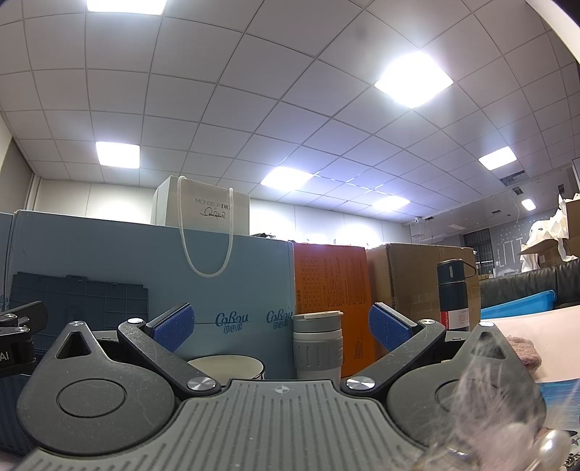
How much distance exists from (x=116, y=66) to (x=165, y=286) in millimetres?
2207

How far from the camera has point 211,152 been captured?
10.064ft

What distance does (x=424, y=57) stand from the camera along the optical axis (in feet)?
5.119

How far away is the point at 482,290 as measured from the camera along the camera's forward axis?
1.195 m

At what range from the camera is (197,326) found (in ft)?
1.154

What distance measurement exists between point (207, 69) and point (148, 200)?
250.4cm

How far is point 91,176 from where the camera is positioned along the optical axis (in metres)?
3.190

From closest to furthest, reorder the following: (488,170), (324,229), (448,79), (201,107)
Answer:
(448,79) → (201,107) → (488,170) → (324,229)

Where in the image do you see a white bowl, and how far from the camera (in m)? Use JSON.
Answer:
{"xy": [227, 366], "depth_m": 0.327}

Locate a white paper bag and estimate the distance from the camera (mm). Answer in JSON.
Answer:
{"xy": [207, 210], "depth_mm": 426}

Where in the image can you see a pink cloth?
(526, 351)

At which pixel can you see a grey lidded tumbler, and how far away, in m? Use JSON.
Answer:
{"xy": [318, 346], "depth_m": 0.378}

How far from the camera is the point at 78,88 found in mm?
1612

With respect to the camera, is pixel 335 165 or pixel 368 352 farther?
pixel 335 165

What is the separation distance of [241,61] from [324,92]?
799 mm

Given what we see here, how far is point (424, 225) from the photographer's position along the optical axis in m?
5.793

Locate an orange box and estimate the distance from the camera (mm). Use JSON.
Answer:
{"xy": [334, 290], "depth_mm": 533}

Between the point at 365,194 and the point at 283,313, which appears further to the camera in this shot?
the point at 365,194

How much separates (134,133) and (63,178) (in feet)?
6.078

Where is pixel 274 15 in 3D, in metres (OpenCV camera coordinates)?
(-0.036, -1.491, 1.326)

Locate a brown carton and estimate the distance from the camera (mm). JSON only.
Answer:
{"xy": [417, 283], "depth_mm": 550}

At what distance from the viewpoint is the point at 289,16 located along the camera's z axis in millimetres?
1341

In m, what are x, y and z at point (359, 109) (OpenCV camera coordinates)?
(0.781, -1.283, 2.358)
